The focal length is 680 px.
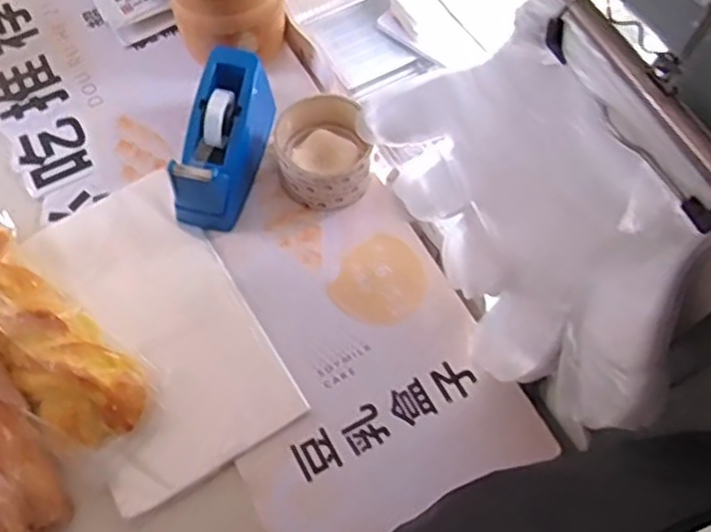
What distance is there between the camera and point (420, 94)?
43.0cm

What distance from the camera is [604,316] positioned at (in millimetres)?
345

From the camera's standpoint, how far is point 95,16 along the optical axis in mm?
667

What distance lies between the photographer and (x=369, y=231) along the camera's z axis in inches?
23.03

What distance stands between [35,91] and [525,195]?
485 mm

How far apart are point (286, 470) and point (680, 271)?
1.002ft

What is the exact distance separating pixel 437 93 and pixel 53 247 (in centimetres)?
34.8

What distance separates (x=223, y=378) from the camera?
1.673 feet

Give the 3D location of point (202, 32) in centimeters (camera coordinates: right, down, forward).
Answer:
(-13.8, -21.1, 60.5)

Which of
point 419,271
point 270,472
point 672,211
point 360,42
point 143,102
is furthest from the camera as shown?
point 360,42

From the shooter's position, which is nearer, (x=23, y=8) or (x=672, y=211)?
(x=672, y=211)

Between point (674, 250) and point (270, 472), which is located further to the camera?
point (270, 472)

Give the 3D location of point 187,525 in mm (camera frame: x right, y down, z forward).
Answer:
(-119, 184, 476)

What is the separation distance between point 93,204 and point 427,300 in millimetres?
300

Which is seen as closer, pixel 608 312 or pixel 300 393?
pixel 608 312

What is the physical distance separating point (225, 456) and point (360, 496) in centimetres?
10.3

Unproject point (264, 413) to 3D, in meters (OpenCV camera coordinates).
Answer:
(-0.069, 0.111, 0.507)

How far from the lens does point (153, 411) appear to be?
49.8 cm

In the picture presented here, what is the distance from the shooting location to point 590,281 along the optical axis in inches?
13.80

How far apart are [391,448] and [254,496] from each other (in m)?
0.106

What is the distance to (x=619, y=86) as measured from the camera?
290 millimetres

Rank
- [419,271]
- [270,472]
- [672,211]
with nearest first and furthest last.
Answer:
[672,211] < [270,472] < [419,271]

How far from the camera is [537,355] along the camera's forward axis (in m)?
0.433
